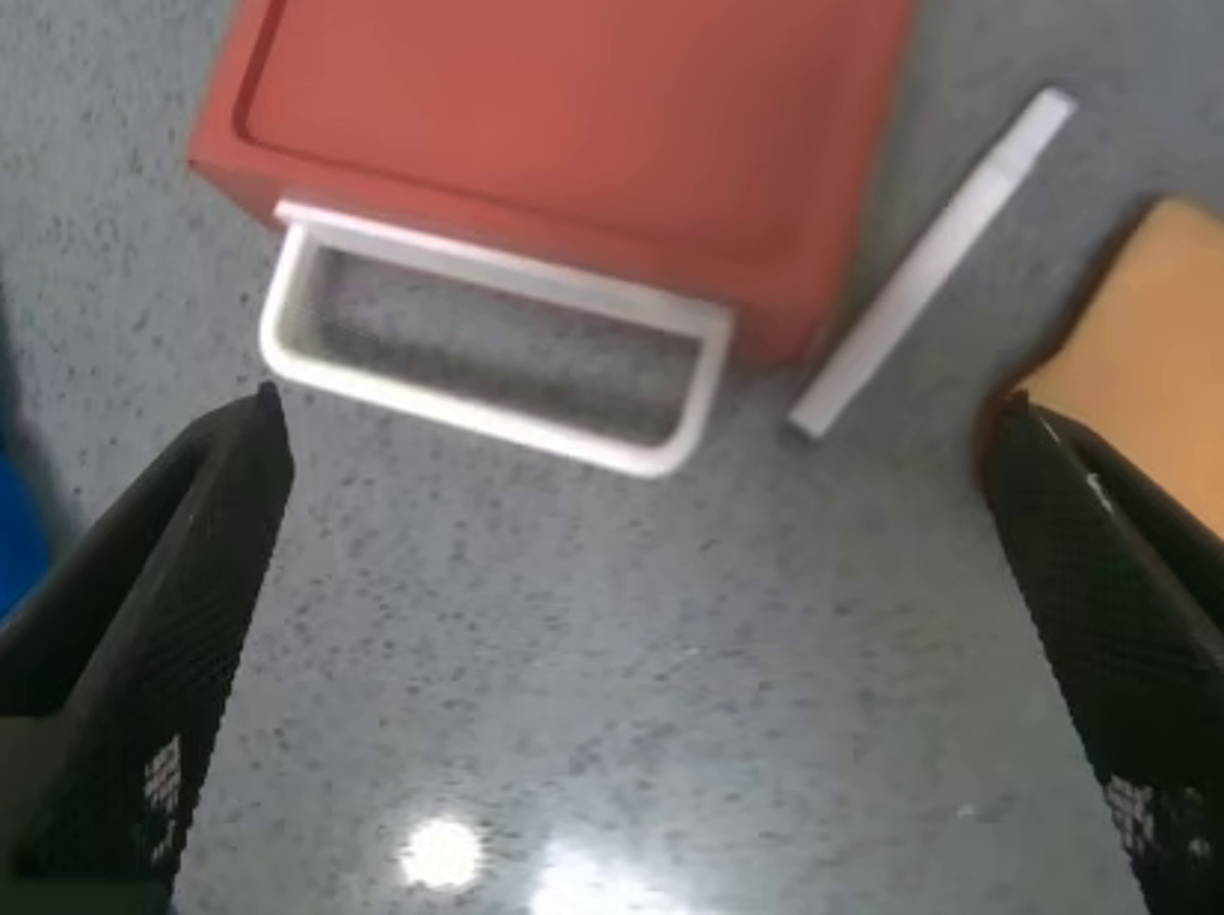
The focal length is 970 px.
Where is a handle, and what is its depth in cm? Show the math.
Pixel: (321, 232)
Opposite edges: (272, 286), (714, 400)
Span in the image = sqrt((714 - 272)^2 + (400 - 286)^2) = 456 px
Actual span: about 14.9 cm
Distance from the camera = focal length * actual span / span in the image = 970 * 14.9 / 456 = 31.7 cm
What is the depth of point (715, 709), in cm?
32.5
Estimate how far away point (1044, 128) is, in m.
0.319
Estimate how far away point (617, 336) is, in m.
0.344
